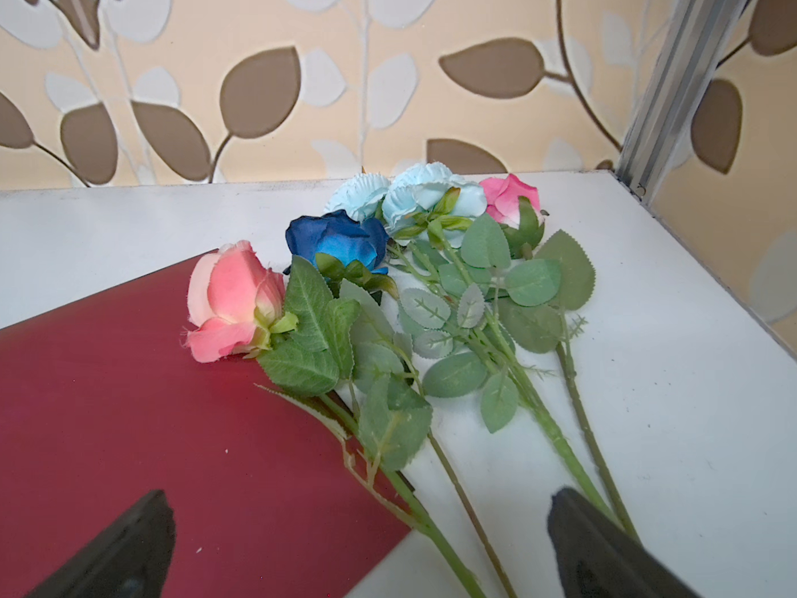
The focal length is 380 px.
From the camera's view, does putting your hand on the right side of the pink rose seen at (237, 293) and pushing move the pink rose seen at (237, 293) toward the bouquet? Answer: no
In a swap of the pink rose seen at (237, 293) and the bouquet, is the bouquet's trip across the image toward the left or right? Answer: left
